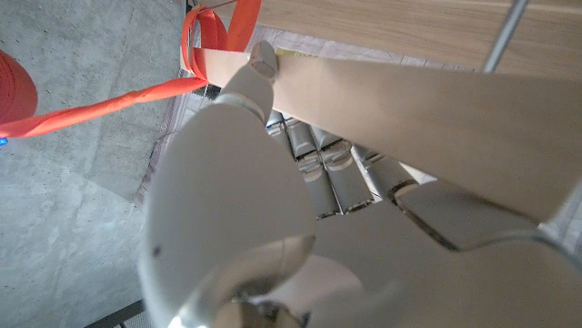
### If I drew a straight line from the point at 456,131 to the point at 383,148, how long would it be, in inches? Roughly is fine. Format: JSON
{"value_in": 1}

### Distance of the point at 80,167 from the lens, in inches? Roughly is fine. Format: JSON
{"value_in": 31}

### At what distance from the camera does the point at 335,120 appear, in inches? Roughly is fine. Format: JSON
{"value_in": 4}

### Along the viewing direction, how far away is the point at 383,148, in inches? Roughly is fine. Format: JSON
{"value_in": 3}

